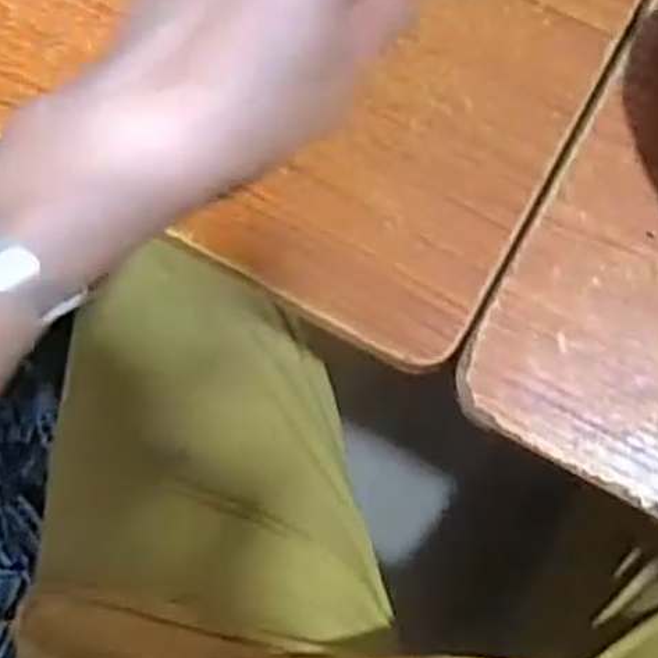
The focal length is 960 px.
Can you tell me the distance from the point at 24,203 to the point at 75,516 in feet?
0.799

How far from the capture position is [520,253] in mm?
366

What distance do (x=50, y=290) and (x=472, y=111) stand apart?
18.4cm

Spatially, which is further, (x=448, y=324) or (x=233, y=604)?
(x=233, y=604)

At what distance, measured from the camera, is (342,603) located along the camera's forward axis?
0.477 meters

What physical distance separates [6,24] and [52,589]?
0.840ft

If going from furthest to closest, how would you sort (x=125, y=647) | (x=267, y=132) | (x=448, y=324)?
(x=125, y=647)
(x=448, y=324)
(x=267, y=132)

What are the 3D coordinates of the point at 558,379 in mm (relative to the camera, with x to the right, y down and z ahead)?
(87, 19, 358)

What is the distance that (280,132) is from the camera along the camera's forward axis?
0.296 metres

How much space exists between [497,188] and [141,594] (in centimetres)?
24.6

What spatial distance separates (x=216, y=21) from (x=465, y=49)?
0.144 metres

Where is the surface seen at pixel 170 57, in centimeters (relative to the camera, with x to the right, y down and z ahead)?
(-4.5, -7.7, 27.1)

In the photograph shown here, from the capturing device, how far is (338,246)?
1.228 feet

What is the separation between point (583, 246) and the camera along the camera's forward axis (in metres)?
0.363

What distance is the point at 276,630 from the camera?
447mm

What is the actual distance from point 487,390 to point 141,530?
19.4 centimetres

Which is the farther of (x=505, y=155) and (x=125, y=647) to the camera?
(x=125, y=647)

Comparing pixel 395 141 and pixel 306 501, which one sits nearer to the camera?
pixel 395 141

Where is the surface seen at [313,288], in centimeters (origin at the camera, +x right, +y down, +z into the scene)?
(-0.6, -1.6, 37.3)

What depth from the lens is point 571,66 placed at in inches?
14.78

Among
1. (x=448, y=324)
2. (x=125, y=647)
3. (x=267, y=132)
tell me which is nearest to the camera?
(x=267, y=132)

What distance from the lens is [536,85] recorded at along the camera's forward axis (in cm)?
37.7

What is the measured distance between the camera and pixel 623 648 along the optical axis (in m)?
0.496
